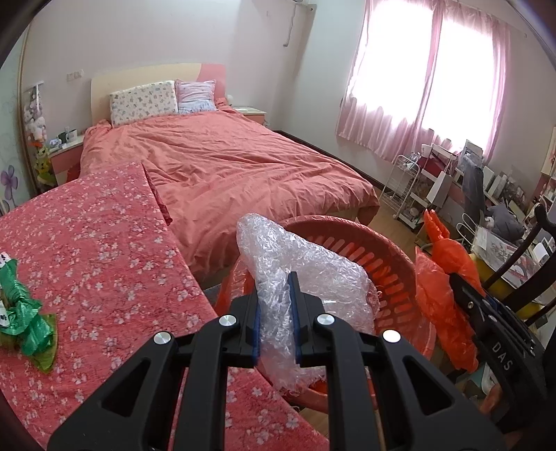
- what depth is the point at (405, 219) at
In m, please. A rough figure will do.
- 1.73 metres
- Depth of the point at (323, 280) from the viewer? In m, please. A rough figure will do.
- 0.13 metres
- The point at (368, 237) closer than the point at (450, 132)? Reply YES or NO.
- YES
